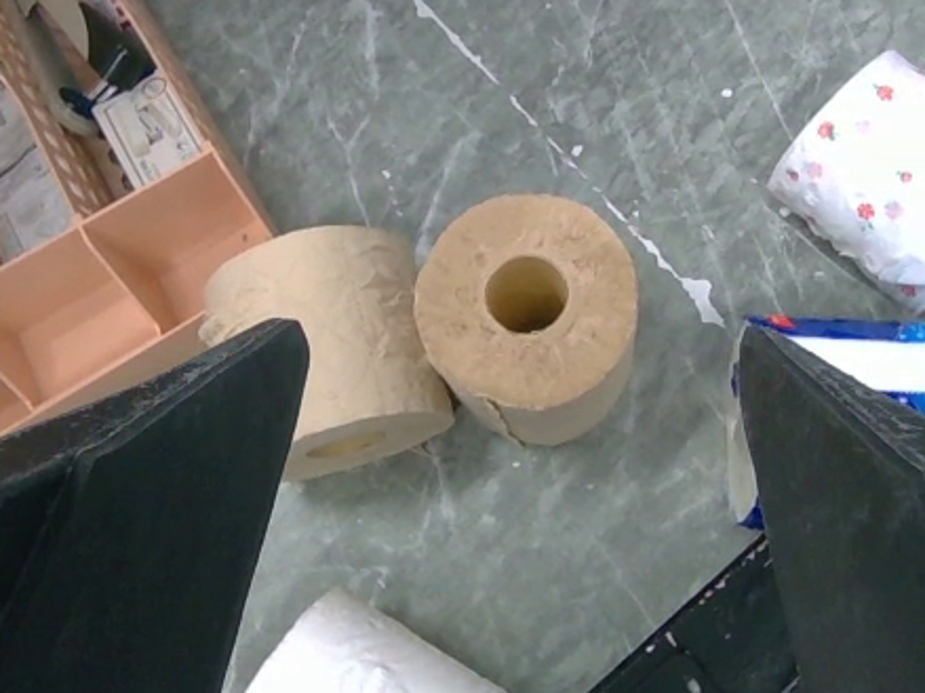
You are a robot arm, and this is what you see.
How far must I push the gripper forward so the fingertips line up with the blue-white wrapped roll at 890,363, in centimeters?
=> 12.8 centimeters.
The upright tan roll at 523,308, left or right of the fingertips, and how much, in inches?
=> 0.7 inches to the left.
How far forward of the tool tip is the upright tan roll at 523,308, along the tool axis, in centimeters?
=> 17.9 centimeters.
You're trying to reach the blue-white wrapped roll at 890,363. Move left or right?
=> Right.
